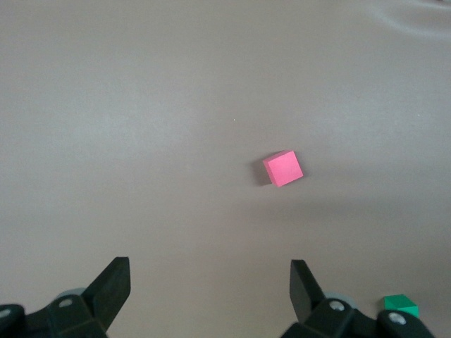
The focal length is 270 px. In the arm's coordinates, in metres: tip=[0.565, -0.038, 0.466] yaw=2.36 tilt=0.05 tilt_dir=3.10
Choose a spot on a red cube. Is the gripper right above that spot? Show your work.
Red cube: pixel (283, 168)
Spot straight below the gripper: (216, 187)
Offset right in the image ≈ 0.142 m
Offset up in the image ≈ 0.043 m
Image right, in the arm's axes = (cos(yaw), sin(yaw)) = (cos(2.36), sin(2.36)) = (-0.710, 0.704)
Image up, in the arm's axes = (-sin(yaw), cos(yaw)) = (-0.704, -0.710)
Move = offset right × image right + offset up × image up = 0.142 × (-0.710, 0.704) + 0.043 × (-0.704, -0.710) = (-0.131, 0.069) m
New position = tip + move = (0.565, -0.038) + (-0.131, 0.069) = (0.434, 0.031) m
Distance to move = √((-0.131)² + 0.069²) = 0.148 m
Lined up (within 0.02 m)? 0.148 ≥ 0.02, so no
